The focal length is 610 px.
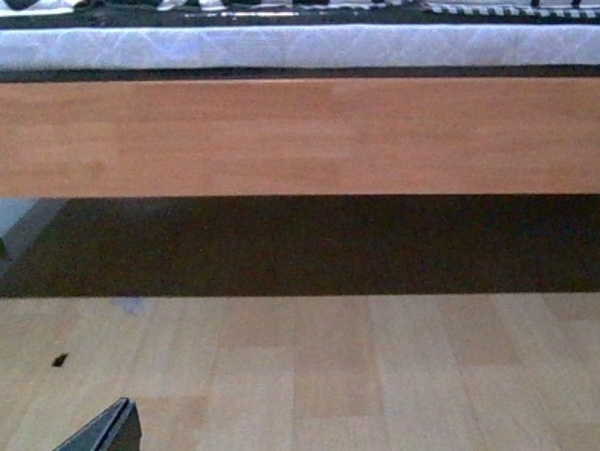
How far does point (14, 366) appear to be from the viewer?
0.985m

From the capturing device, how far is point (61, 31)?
2.780 feet

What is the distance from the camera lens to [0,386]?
945 mm

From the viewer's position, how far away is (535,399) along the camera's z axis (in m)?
0.873

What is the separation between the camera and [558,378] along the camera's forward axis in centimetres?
91.4

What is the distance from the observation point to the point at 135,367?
97.4 centimetres

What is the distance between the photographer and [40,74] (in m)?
0.868

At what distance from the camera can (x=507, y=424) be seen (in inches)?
32.68

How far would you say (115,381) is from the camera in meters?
0.946
